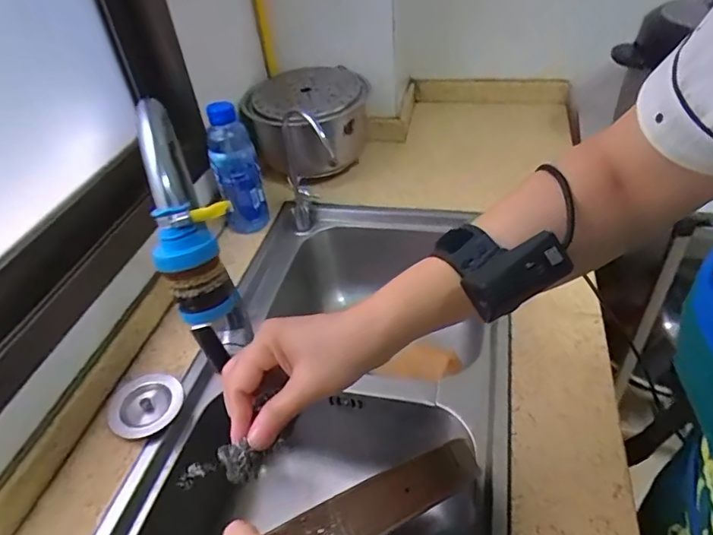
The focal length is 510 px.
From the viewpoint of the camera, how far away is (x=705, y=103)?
0.923 ft

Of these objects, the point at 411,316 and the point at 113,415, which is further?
the point at 113,415

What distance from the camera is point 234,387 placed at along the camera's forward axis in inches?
13.90

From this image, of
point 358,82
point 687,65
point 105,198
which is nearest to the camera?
point 687,65

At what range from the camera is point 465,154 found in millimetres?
1036

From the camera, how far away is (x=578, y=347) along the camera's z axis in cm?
62.1

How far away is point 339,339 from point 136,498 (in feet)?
1.16

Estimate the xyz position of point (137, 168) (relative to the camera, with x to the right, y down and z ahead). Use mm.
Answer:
(-317, -143, 734)

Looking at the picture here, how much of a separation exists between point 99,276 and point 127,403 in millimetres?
157

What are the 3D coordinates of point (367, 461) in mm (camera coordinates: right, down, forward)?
(14, 258, 674)

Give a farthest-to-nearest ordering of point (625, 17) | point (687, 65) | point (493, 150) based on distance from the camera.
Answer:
point (625, 17), point (493, 150), point (687, 65)

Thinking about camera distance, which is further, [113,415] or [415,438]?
[415,438]

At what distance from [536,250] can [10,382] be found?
20.48 inches

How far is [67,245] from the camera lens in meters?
0.61

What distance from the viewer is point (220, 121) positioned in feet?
2.47

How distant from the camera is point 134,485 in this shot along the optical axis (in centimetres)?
54.2

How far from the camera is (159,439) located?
1.900 ft

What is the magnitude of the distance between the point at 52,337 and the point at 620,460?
0.62 m

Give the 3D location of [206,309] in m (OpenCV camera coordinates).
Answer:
(-0.105, 0.030, 0.358)

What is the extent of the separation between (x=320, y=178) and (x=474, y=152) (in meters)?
0.33

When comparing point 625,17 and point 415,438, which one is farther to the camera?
point 625,17

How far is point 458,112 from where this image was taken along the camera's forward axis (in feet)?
3.62

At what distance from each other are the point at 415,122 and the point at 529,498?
81.2 cm
